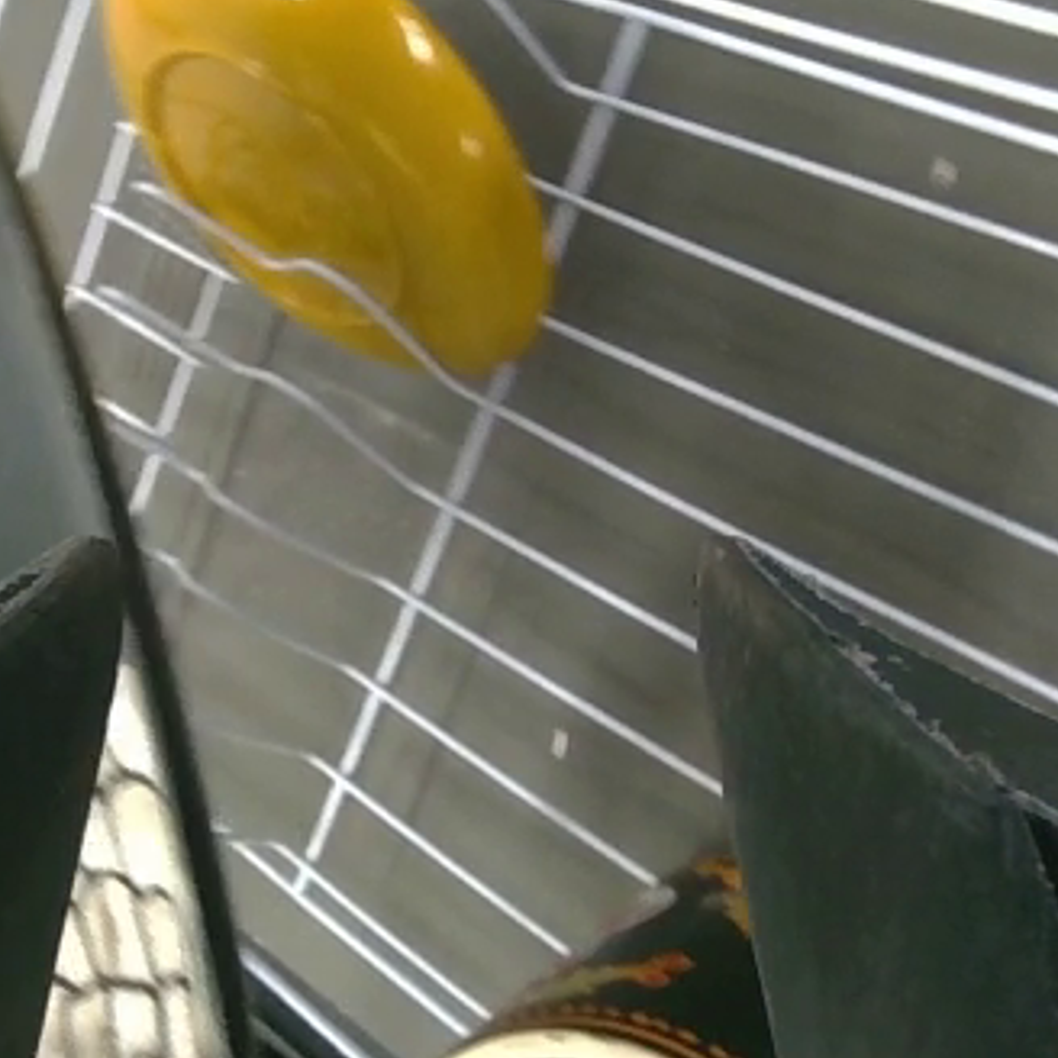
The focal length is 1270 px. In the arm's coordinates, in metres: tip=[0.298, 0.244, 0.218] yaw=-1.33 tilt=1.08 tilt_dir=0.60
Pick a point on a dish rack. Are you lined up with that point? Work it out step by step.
Dish rack: pixel (1014, 266)
Going straight down, the gripper lands at: (852, 538)
Error right in the picture ≈ 0.041 m
Error up in the picture ≈ 0.065 m
Picture right, in the arm's axes = (cos(yaw), sin(yaw)) = (cos(-1.33), sin(-1.33)) = (0.238, -0.971)
Picture up, in the arm's axes = (-sin(yaw), cos(yaw)) = (0.971, 0.238)
Move = error right × picture right + error up × picture up = 0.041 × (0.238, -0.971) + 0.065 × (0.971, 0.238) = (0.073, -0.024) m
New position = tip + move = (0.298, 0.244) + (0.073, -0.024) = (0.371, 0.220) m
Distance to move = √(0.073² + (-0.024)²) = 0.077 m
Lined up (within 0.02 m)? 0.077 ≥ 0.02, so no
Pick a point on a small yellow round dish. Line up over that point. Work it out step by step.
Small yellow round dish: pixel (298, 98)
Going straight down, the gripper lands at: (852, 538)
Error right in the picture ≈ -0.095 m
Error up in the picture ≈ 0.100 m
Picture right, in the arm's axes = (cos(yaw), sin(yaw)) = (cos(-1.33), sin(-1.33)) = (0.238, -0.971)
Picture up, in the arm's axes = (-sin(yaw), cos(yaw)) = (0.971, 0.238)
Move = error right × picture right + error up × picture up = -0.095 × (0.238, -0.971) + 0.100 × (0.971, 0.238) = (0.074, 0.116) m
New position = tip + move = (0.298, 0.244) + (0.074, 0.116) = (0.372, 0.360) m
Distance to move = √(0.074² + 0.116²) = 0.138 m
Lined up before moving (within 0.02 m)? 0.138 ≥ 0.02, so no
